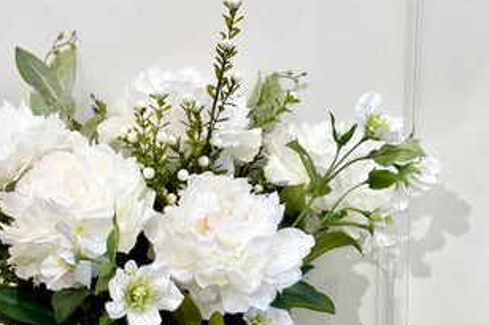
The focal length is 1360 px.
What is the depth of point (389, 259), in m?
1.432
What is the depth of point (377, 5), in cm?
139.5
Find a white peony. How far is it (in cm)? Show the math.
Position in the image: (227, 244)
Opposite edges: (157, 214), (297, 279)
Apparent size = sqrt((297 - 157)**2 + (279 - 214)**2) = 154 px
True size ~ 13.0 cm
Depth = focal length * true size / apparent size = 1360 * 13.0 / 154 = 114.8 cm
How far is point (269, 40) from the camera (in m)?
1.416
